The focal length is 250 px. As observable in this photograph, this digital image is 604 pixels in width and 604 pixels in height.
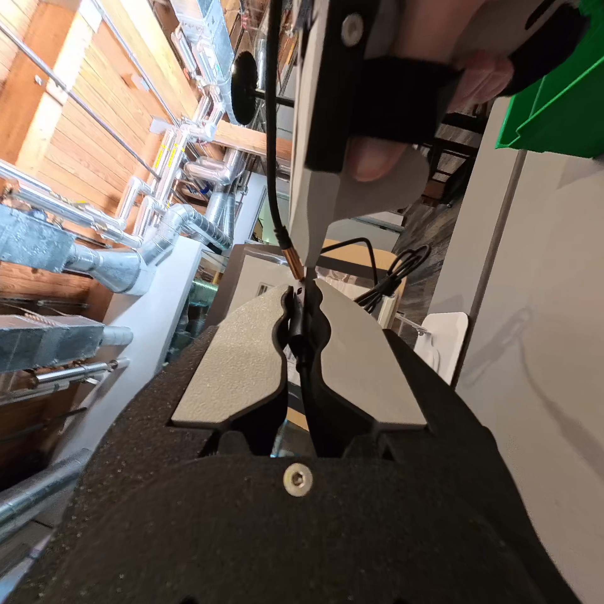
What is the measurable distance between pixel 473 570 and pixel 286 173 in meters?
5.279

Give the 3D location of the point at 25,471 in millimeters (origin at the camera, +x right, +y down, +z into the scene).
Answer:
(-2928, 1793, 2682)

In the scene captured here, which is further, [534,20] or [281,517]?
[534,20]

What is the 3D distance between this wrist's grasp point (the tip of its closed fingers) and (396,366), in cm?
7.7

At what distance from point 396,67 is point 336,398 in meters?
0.105

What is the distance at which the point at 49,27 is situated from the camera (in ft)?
5.765

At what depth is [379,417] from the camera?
6.5cm

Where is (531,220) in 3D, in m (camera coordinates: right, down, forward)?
(0.326, -0.115, 0.360)

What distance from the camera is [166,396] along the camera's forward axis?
69mm

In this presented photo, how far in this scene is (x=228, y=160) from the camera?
3.132 meters

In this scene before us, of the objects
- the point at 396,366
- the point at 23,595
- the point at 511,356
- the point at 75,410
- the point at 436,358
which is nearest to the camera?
the point at 23,595

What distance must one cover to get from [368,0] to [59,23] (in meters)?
3.033

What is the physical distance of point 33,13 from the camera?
1763mm

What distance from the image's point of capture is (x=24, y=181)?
164.5 cm

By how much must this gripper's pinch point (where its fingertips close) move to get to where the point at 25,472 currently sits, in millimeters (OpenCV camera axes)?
(-2925, 1811, 2533)

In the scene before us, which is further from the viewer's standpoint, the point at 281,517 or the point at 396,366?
the point at 396,366

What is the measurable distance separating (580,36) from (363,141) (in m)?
0.085

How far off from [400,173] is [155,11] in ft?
13.151

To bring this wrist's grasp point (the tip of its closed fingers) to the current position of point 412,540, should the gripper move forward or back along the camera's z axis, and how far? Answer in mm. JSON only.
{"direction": "back", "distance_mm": 102}

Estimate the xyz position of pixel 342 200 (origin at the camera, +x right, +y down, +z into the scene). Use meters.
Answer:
(0.018, -0.045, 0.112)

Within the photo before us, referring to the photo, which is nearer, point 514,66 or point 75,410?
point 514,66

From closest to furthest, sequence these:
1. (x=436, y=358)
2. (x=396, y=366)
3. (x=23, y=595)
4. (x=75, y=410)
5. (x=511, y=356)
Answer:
(x=23, y=595), (x=396, y=366), (x=511, y=356), (x=436, y=358), (x=75, y=410)

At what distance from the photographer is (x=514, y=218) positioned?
39.5 cm

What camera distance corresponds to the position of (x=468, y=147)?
1.668 m

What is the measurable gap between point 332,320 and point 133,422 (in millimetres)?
68

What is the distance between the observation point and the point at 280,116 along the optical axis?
491.0cm

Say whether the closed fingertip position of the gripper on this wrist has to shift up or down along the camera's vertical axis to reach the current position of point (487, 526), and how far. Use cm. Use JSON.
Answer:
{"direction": "down", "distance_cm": 4.8}
